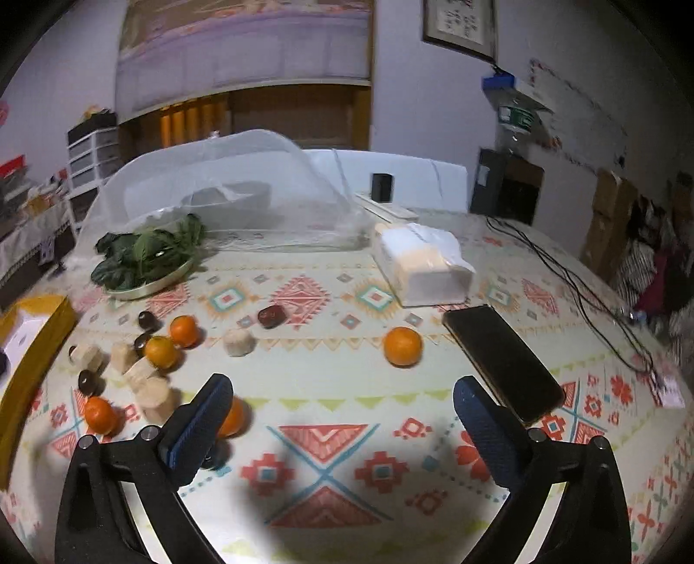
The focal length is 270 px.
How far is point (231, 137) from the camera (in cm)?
43.6
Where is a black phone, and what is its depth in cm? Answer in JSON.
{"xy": [516, 376], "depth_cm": 20.3}
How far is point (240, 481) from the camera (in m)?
0.140
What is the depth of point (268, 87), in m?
1.046
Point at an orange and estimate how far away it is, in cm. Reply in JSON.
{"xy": [403, 345], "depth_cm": 21.9}
